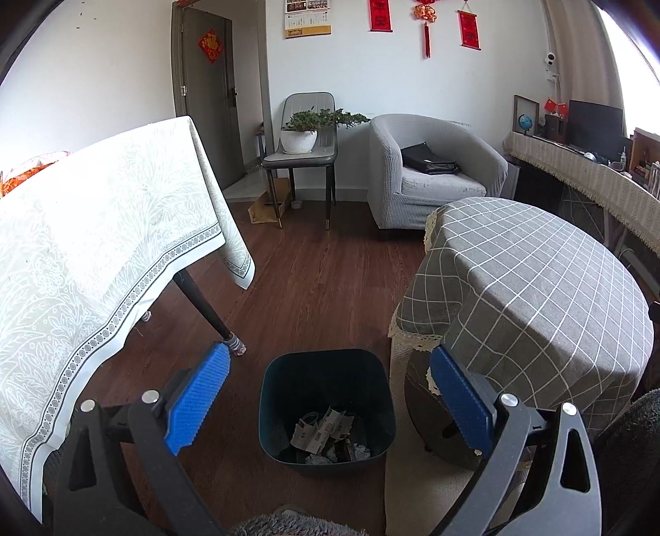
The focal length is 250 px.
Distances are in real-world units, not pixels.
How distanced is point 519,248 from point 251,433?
29.32 inches

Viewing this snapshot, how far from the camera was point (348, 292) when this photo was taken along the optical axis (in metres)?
1.034

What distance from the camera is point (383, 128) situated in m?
1.121

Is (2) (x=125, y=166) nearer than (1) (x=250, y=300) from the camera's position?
Yes

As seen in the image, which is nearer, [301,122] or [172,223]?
[172,223]

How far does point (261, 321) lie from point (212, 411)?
39.1 centimetres

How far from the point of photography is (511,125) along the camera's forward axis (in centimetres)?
124.1

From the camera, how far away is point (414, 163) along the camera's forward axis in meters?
1.266

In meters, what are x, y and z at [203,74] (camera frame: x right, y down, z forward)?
(-1.166, -1.863, 1.598)

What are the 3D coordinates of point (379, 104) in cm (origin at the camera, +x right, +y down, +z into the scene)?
(34.0, -111.7, 139.1)

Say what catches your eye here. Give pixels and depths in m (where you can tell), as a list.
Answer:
- chair (303, 157): 1.288 m
- white patterned cloth (103, 248)
- dark teal trash bin (328, 406): 0.606 m
- grey armchair (429, 173): 1.196 m

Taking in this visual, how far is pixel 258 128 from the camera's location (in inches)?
100.21

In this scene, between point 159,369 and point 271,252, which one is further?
point 271,252

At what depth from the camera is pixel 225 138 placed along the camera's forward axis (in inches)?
87.58

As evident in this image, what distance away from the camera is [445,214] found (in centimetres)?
38.9

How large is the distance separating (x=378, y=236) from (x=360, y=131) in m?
0.752

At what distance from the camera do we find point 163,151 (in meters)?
0.330

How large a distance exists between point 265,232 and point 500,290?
1.417 meters
